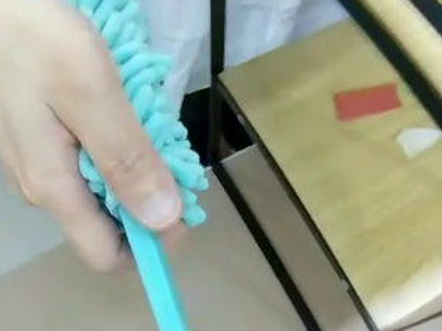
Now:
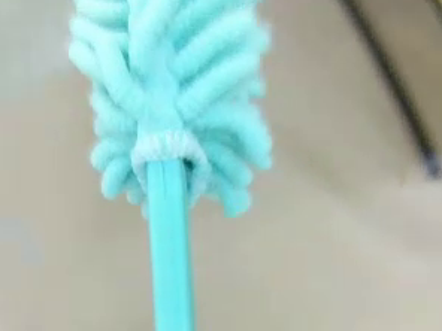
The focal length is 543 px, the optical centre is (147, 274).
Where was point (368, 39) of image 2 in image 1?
[254, 236]
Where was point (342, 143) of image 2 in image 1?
out of view
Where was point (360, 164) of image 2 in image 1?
out of view
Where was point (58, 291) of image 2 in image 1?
out of view
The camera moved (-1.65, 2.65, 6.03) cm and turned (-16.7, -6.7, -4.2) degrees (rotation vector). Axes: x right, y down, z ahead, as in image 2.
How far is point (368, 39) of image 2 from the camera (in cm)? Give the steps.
Match in image 1: (254, 236)
Lens distortion: too large to triangulate
Depth: about 38.4 cm
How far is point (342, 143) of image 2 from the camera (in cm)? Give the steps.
Match in image 1: out of view, so can't triangulate
Depth: about 39.5 cm
